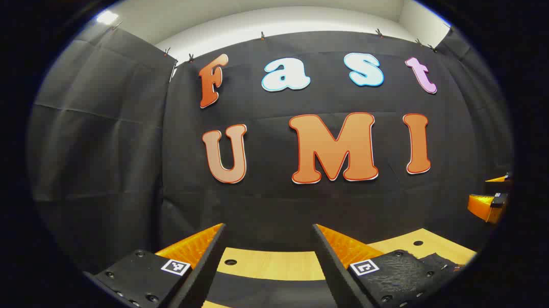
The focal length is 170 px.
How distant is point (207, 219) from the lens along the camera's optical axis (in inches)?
34.40

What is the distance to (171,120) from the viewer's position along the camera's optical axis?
40.07 inches

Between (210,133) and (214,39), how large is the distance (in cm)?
115.5

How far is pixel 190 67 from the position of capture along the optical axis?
109.7 cm

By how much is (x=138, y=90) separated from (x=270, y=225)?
1.366m

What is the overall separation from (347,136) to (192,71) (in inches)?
50.73

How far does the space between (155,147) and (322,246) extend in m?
1.183

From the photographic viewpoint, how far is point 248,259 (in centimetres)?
60.0

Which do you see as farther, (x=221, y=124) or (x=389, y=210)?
(x=221, y=124)

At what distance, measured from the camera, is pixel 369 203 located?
671 millimetres

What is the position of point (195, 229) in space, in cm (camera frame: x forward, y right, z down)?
(88.6, -52.4, 57.0)

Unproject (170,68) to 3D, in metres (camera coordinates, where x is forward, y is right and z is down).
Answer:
(1.105, -0.972, -0.923)

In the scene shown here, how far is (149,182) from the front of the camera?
0.801 m

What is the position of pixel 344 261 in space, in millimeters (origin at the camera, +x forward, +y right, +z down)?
(77, 46, 80)

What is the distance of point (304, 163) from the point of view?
2.510 feet

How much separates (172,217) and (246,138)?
798mm

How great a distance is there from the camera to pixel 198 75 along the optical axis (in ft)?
3.444

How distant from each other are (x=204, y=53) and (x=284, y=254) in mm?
1774

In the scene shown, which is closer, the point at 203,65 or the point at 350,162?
the point at 350,162

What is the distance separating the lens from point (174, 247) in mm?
84

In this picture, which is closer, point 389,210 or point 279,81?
point 389,210
